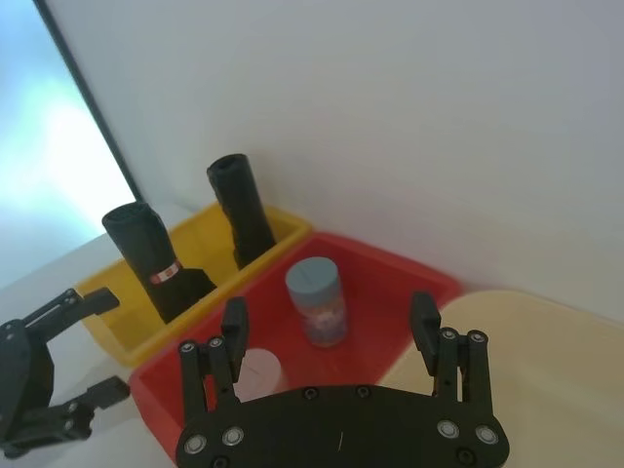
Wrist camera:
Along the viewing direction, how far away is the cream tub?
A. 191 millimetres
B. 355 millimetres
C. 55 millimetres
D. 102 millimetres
B.
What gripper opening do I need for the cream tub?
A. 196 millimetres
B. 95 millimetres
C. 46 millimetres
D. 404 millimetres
C.
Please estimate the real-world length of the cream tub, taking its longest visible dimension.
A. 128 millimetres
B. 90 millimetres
B.
